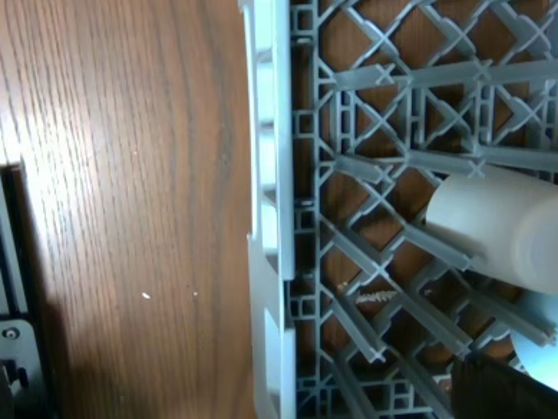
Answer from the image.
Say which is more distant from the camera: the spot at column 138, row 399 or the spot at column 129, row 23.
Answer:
spot at column 138, row 399
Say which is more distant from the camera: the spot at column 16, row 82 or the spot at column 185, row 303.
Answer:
spot at column 185, row 303
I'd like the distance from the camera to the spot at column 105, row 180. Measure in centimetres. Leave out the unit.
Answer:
32.5
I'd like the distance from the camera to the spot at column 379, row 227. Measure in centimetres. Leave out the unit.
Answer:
36.2
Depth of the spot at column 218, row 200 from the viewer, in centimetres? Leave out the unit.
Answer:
34.1
